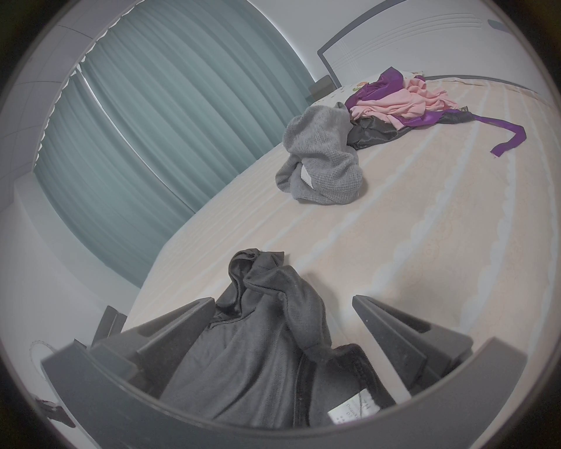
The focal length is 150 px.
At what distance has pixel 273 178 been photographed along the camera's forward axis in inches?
18.48

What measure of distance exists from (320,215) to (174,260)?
0.63 m

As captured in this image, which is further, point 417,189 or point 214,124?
point 214,124

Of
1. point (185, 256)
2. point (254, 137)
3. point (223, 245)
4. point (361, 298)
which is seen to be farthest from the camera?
point (254, 137)

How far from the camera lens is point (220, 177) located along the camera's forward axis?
1.31m

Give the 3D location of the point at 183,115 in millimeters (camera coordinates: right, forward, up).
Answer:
(-813, 972, 921)

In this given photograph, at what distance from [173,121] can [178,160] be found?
1.163 ft

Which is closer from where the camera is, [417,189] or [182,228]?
[417,189]

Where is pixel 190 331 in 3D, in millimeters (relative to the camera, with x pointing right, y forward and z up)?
(-46, 61, -56)

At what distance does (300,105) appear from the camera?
1225mm

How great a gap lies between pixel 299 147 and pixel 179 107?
1414 mm

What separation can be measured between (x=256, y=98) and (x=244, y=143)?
421 mm

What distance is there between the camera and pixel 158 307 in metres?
0.34

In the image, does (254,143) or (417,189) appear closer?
(417,189)

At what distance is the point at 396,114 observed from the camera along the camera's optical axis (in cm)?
22.6

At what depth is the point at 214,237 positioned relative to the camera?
1.384 ft

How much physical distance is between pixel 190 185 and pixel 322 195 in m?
1.42

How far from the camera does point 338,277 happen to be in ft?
0.45

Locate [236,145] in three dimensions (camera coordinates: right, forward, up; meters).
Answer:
(-0.387, 1.221, 0.701)

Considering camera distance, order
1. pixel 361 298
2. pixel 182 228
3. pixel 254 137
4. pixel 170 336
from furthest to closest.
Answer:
pixel 254 137 → pixel 182 228 → pixel 361 298 → pixel 170 336

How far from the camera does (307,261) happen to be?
0.570 ft

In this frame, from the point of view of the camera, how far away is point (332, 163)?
188 mm

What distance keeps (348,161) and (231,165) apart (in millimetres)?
1314
